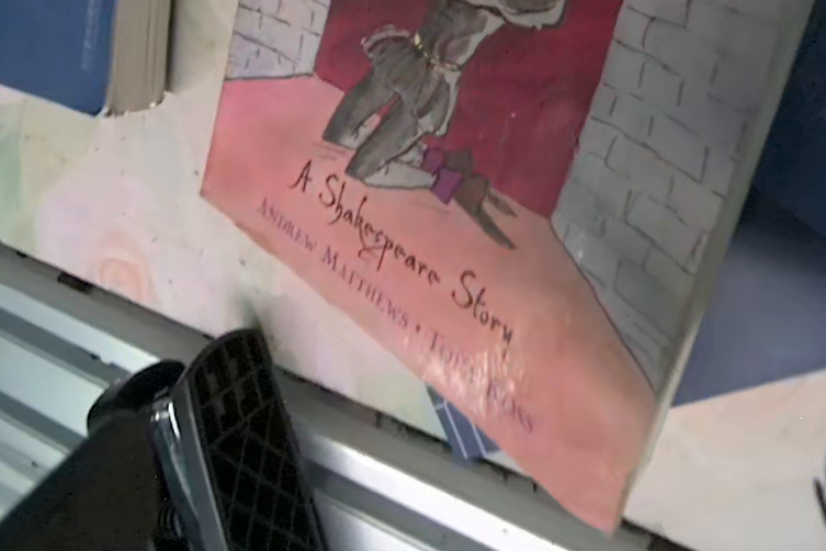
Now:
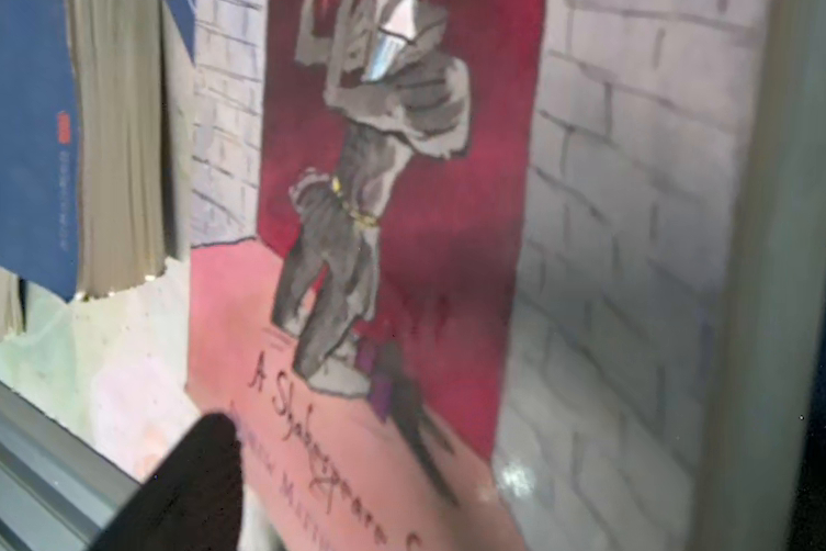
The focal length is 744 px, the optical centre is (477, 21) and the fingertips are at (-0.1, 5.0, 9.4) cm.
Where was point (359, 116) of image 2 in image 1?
out of view
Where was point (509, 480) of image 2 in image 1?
[565, 226]
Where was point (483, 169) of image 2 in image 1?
[570, 38]
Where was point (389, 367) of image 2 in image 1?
[457, 166]
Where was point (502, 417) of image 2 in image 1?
[565, 189]
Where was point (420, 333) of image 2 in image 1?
[491, 142]
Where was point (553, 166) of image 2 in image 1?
[634, 39]
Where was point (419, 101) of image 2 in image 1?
out of view
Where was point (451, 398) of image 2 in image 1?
[517, 182]
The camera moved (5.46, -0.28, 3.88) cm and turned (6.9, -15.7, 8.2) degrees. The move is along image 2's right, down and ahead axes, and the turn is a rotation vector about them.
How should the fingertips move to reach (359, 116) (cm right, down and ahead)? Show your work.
In image 1: out of view, so can't triangulate
Estimated depth ≈ 10.8 cm
Right of the camera = (x - centre x) · depth / focal length = (359 - 477) · 10.8 / 744 = -1.7 cm
Down from the camera = (y - centre y) · depth / focal length = (116 - 21) · 10.8 / 744 = 1.4 cm
From the fingertips = (right, down, depth) - fingertips = (-1.7, 1.4, 10.8) - (-0.1, 5.0, 9.4) = (-1.6, -3.6, 1.4) cm
Would closing now pinch that exact spot? no
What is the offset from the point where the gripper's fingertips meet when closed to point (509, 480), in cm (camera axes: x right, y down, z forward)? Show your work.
In image 1: (565, 226)
Lens distortion: small
With the camera's turn undone = (565, 226) rotated by (-6.9, 15.7, -8.2) degrees = (833, 315)
Shift in x = 833 - 509 = 324 px
Pixels from centre = 833 - 477 = 356 px
Depth = (focal length · move right - pixels from centre · move ahead) / shift = (744 · 5.46 - 356 · 3.88) / 324 = (4062.24 - 1381.28) / 324 = 2680.96 / 324 = 8.3 cm
Right of the camera ≈ 0.3 cm
Down from the camera ≈ 4.8 cm
From the fingertips = (right, down, depth) - fingertips = (0.3, 4.8, 8.3) - (-0.1, 5.0, 9.4) = (0.4, -0.2, -1.1) cm
Would closing now pinch that exact spot? yes
